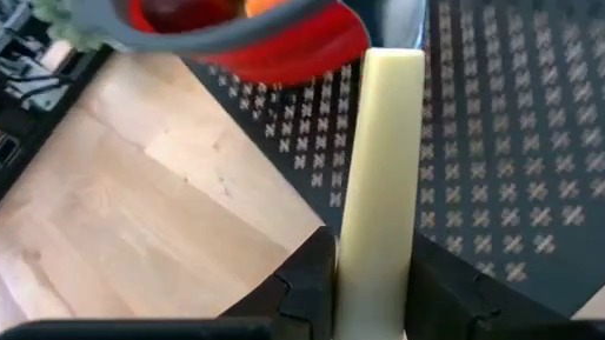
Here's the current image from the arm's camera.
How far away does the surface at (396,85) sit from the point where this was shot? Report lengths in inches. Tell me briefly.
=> Maybe 3.5 in.
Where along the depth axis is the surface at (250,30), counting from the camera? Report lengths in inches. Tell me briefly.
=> It's about 5.8 in away.
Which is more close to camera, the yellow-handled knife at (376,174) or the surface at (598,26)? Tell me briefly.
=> It looks like the yellow-handled knife at (376,174) is nearer.
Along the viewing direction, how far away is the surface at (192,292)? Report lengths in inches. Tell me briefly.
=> It's 14.8 in away.
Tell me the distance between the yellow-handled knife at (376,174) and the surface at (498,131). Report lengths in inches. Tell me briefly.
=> Around 4.5 in, point to point.
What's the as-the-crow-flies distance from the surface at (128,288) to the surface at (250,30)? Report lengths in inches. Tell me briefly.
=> Approximately 14.1 in.
